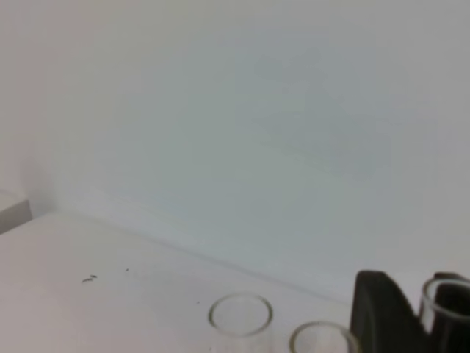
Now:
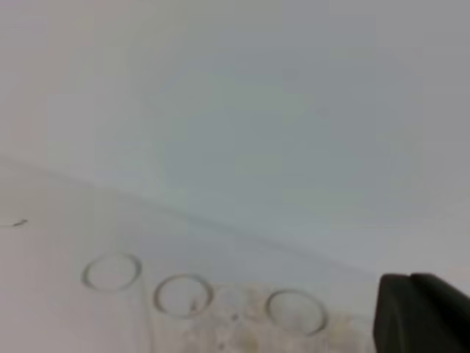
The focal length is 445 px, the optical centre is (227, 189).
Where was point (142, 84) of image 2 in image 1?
[213, 139]
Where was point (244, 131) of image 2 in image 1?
[316, 181]
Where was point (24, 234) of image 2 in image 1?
[94, 289]
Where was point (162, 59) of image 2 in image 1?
[233, 113]
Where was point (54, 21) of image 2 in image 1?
[132, 84]
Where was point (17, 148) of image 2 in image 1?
[91, 206]
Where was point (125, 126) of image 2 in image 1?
[194, 181]
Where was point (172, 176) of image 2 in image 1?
[240, 231]
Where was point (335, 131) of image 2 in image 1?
[419, 178]
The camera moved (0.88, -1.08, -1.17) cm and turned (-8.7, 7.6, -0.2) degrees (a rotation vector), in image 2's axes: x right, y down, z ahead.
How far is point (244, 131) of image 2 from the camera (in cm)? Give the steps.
Same point in image 1: (316, 181)
Lens distortion: small
Corrected for the turn = (316, 181) rotated by (8.7, -7.6, 0.2) degrees = (257, 114)
Parallax in y = 114 - 131 = -17 px
Pixels from centre = 114 - 189 = -75 px
Depth = (focal length * move down - pixels from centre * move ahead) / parallax = (445 * (-1.08) - (-75) * (-1.17)) / (-17) = (-480.6 - 87.75) / (-17) = -568.35 / (-17) = 33.4 cm
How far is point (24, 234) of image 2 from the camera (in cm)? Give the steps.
Same point in image 1: (94, 289)
Lens distortion: small
Corrected for the turn = (94, 289) rotated by (8.7, -7.6, 0.2) degrees = (30, 222)
Parallax in y = 222 - 234 = -12 px
Pixels from centre = 222 - 189 = 33 px
Depth = (focal length * move down - pixels from centre * move ahead) / parallax = (445 * (-1.08) - 33 * (-1.17)) / (-12) = (-480.6 - (-38.61)) / (-12) = -441.99 / (-12) = 36.8 cm
